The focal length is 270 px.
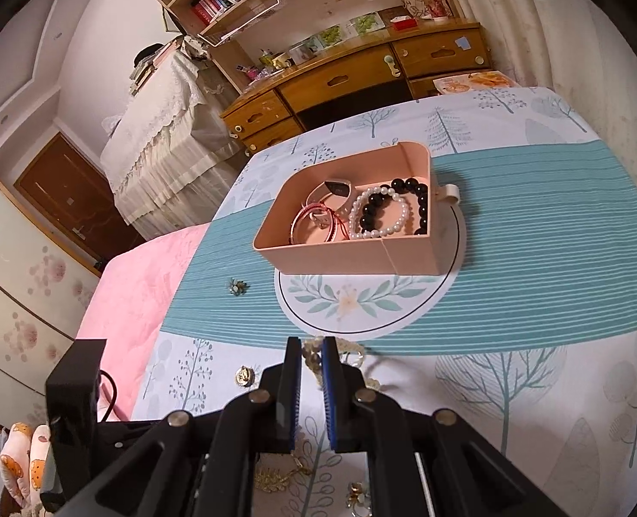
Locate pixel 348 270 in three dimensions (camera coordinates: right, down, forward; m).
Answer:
(0.027, 0.011, 0.236)

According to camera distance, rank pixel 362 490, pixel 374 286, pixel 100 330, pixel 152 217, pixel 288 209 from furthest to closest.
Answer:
pixel 152 217, pixel 100 330, pixel 288 209, pixel 374 286, pixel 362 490

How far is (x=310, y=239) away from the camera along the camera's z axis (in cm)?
29.6

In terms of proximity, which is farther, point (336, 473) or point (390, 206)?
point (390, 206)

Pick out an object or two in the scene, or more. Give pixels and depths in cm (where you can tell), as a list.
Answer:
- black bead bracelet (417, 203)
- pale band (331, 191)
- white pearl bracelet (380, 229)
- pink box (335, 255): 22.0 cm

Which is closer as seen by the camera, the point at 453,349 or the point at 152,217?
the point at 453,349

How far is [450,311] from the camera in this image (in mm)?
174

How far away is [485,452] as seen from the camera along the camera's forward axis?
43mm

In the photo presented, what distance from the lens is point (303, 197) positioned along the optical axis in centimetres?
32.4

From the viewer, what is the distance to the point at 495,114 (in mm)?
273

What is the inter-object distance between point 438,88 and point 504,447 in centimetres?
85.9

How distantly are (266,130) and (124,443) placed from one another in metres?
1.236

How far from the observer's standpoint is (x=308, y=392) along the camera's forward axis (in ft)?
0.627

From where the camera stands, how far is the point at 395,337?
0.606 feet

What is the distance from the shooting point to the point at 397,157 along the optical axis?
0.258 metres

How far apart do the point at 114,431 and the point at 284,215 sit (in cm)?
28.8

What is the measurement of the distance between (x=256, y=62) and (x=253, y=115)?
0.535 meters

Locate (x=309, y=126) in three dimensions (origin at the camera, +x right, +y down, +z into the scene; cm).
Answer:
(-3.9, -59.7, 108.7)
